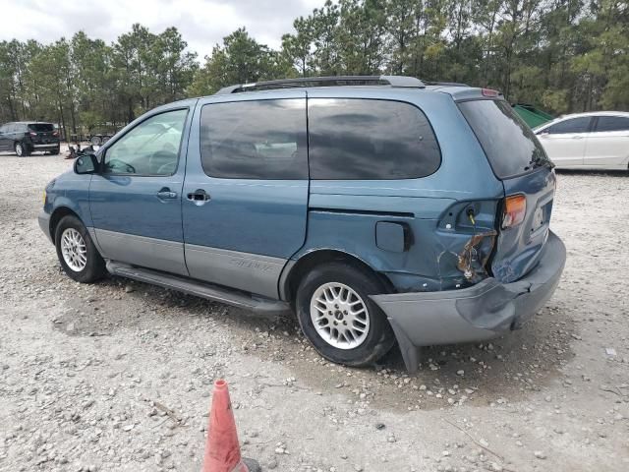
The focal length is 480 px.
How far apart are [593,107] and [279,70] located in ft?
65.8

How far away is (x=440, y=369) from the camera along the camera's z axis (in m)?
3.30

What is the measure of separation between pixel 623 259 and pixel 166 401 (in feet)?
17.1

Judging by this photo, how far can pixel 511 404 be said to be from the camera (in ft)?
9.55

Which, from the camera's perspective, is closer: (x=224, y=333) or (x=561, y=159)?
(x=224, y=333)

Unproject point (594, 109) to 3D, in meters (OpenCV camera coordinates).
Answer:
(16.37, -7.40, 28.05)

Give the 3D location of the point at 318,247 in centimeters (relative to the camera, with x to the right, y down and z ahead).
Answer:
(3, 7, 315)

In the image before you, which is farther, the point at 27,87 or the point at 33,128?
the point at 27,87

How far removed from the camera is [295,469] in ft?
7.89

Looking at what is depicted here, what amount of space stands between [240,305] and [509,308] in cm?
188

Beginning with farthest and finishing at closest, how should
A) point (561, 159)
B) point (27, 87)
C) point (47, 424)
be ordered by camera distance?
1. point (27, 87)
2. point (561, 159)
3. point (47, 424)

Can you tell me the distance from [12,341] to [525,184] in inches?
154

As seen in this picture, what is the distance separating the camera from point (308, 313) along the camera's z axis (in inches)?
133

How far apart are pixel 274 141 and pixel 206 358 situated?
5.41 ft

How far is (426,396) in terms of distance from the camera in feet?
9.87

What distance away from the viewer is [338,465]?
95.7 inches

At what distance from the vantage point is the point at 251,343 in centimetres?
371

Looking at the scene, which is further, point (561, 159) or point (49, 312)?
point (561, 159)

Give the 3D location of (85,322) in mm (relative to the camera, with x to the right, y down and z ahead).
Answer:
(-1965, 736, 4102)

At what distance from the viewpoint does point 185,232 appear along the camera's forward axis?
3.84m

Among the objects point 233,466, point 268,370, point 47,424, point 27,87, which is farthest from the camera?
point 27,87

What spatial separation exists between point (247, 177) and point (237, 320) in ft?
4.34

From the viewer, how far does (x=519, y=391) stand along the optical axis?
3.04m
